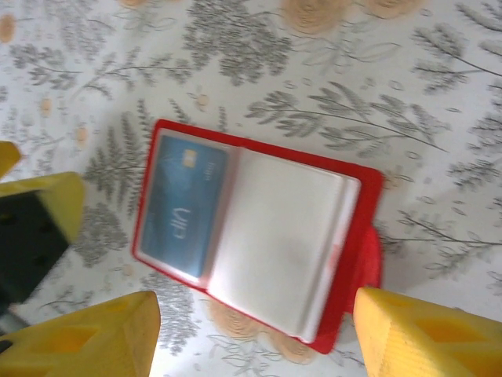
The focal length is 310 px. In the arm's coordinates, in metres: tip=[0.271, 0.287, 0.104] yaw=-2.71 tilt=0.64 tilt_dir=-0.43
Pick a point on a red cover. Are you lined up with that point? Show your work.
Red cover: at (359, 262)
Spot straight below the gripper: (321, 257)
Gap right in the image ≈ 0.019 m
Gap up in the image ≈ -0.003 m
Image right, in the arm's axes = (cos(yaw), sin(yaw)) = (cos(-2.71), sin(-2.71)) = (-0.908, -0.418)
Image up, in the arm's axes = (-sin(yaw), cos(yaw)) = (0.418, -0.908)
Move = gap right * image right + gap up * image up = 0.019 * (-0.908, -0.418) + (-0.003) * (0.418, -0.908) = (-0.019, -0.005) m
New position = tip + move = (0.271, 0.287) + (-0.019, -0.005) = (0.252, 0.282) m
Length of the move = sqrt((-0.019)^2 + (-0.005)^2) = 0.01965 m
Lined up (within 0.02 m)? 0.01965 < 0.02, so yes
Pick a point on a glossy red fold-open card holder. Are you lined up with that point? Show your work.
Glossy red fold-open card holder: at (260, 225)
Spot straight below the gripper: (321, 257)
Gap right in the image ≈ -0.035 m
Gap up in the image ≈ 0.016 m
Image right, in the arm's axes = (cos(yaw), sin(yaw)) = (cos(-2.71), sin(-2.71)) = (-0.908, -0.418)
Image up, in the arm's axes = (-sin(yaw), cos(yaw)) = (0.418, -0.908)
Move = gap right * image right + gap up * image up = -0.035 * (-0.908, -0.418) + 0.016 * (0.418, -0.908) = (0.038, 0.000) m
New position = tip + move = (0.271, 0.287) + (0.038, 0.000) = (0.309, 0.287) m
Length of the move = sqrt(0.038^2 + 0.000^2) = 0.038 m
Lined up (within 0.02 m)? 0.038 >= 0.02, so no
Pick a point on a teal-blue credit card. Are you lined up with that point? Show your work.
Teal-blue credit card: at (189, 170)
Spot straight below the gripper: (321, 257)
Gap right in the image ≈ -0.084 m
Gap up in the image ≈ 0.051 m
Image right, in the arm's axes = (cos(yaw), sin(yaw)) = (cos(-2.71), sin(-2.71)) = (-0.908, -0.418)
Image up, in the arm's axes = (-sin(yaw), cos(yaw)) = (0.418, -0.908)
Move = gap right * image right + gap up * image up = -0.084 * (-0.908, -0.418) + 0.051 * (0.418, -0.908) = (0.098, -0.011) m
New position = tip + move = (0.271, 0.287) + (0.098, -0.011) = (0.369, 0.276) m
Length of the move = sqrt(0.098^2 + (-0.011)^2) = 0.099 m
Lined up (within 0.02 m)? 0.099 >= 0.02, so no
